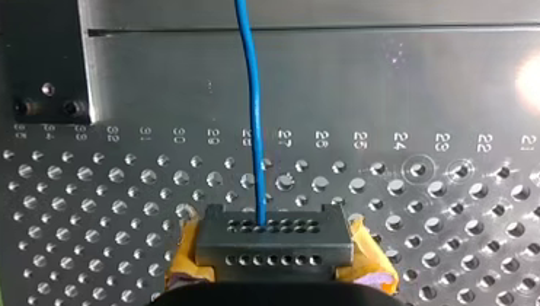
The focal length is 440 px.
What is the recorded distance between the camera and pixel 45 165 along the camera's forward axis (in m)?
0.26

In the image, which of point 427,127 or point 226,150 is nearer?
point 427,127

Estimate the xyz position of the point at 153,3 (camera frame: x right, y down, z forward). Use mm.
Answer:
(-61, -77, 232)

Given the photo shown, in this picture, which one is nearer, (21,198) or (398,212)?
(398,212)

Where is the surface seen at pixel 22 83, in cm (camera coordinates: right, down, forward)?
(-14.0, -3.9, 25.1)

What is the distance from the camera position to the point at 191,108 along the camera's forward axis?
0.792ft

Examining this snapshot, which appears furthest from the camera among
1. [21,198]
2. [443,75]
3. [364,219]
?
[21,198]

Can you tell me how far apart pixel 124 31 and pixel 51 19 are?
0.131ft

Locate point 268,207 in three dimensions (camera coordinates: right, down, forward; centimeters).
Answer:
(-0.1, 3.1, 24.6)

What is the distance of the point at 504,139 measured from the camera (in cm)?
21.8

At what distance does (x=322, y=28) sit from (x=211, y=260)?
14.6cm

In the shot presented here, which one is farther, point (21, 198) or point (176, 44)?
point (21, 198)

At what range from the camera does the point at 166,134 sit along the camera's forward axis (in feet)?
0.81

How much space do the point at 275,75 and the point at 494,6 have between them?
0.11m

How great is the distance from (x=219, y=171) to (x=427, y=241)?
0.12 metres

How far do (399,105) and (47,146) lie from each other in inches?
7.98

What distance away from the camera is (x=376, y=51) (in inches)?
8.64

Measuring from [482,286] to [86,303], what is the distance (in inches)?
9.57

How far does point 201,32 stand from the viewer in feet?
0.76

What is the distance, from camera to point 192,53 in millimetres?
235

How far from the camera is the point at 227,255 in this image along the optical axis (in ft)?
0.37

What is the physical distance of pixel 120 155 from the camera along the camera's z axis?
25.5 centimetres

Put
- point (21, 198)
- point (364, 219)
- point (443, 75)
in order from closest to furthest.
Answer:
point (443, 75) → point (364, 219) → point (21, 198)
